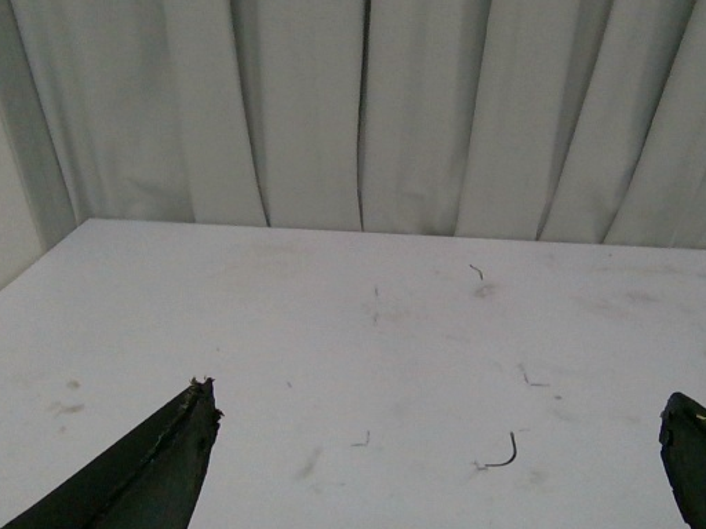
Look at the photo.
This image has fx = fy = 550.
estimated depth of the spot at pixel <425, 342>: 52.6 cm
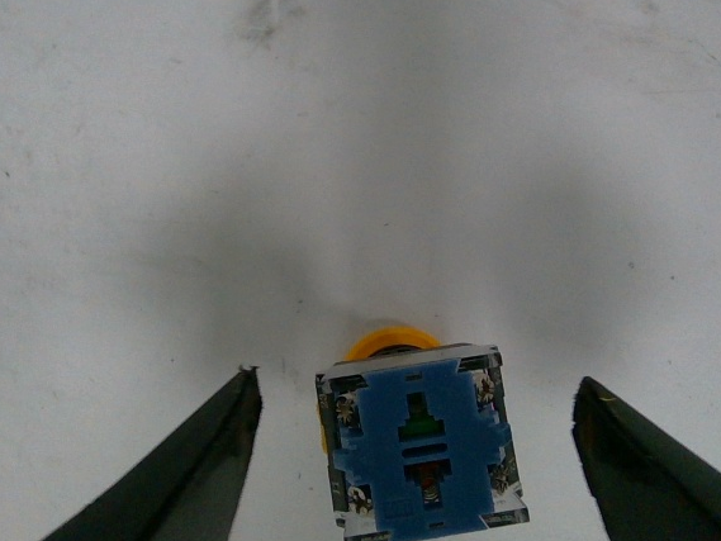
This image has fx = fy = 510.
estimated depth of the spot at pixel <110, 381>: 15.9 cm
